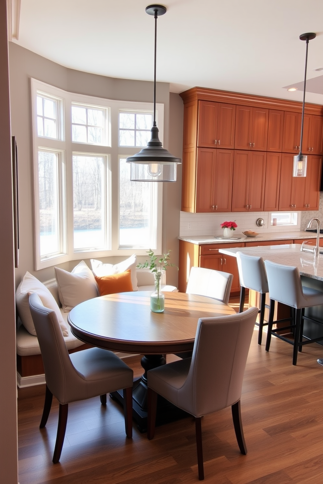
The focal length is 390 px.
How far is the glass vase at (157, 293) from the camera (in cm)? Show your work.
Opposite edges: (157, 272), (157, 313)
Actual span ≈ 30.2 cm
Apparent span = 313 - 272 = 41 px
Distance from the camera = focal length * actual span / apparent span = 390 * 30.2 / 41 = 287.3 cm
